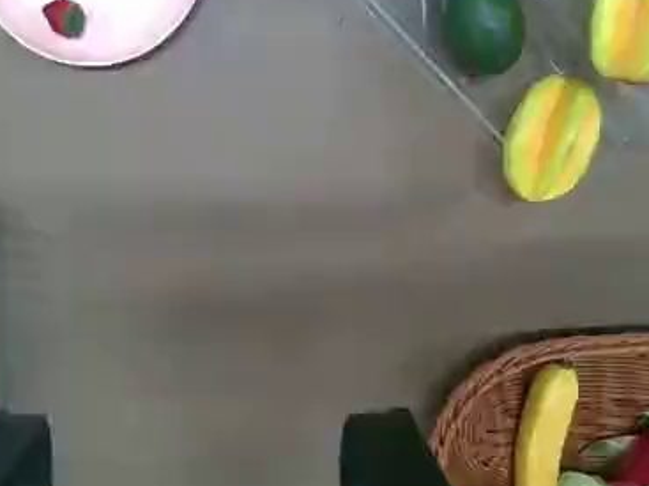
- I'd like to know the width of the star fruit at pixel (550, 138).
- About 7.1 centimetres, judging by the image.
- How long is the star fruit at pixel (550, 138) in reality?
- I'd guess 10.4 centimetres.
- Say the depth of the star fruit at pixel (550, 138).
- The camera is 53.8 centimetres from the star fruit at pixel (550, 138).
